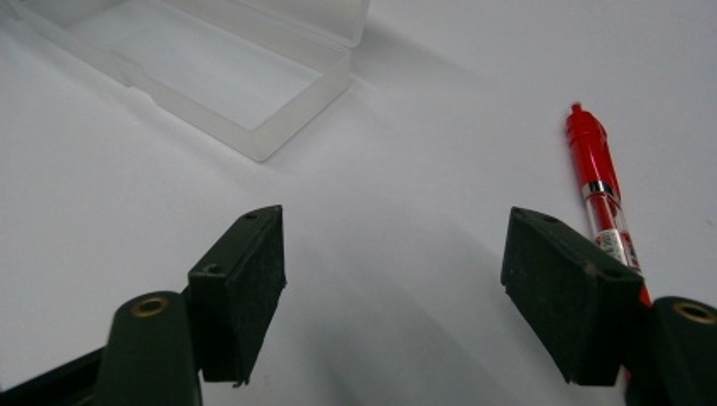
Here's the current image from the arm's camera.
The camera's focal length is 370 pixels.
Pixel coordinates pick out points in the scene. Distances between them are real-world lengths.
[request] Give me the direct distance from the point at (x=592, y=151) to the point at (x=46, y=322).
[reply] ~217 millimetres.
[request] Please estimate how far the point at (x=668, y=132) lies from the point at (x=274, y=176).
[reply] ~191 millimetres.
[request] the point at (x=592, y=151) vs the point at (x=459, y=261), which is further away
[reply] The point at (x=592, y=151).
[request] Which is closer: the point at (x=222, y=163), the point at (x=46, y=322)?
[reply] The point at (x=46, y=322).
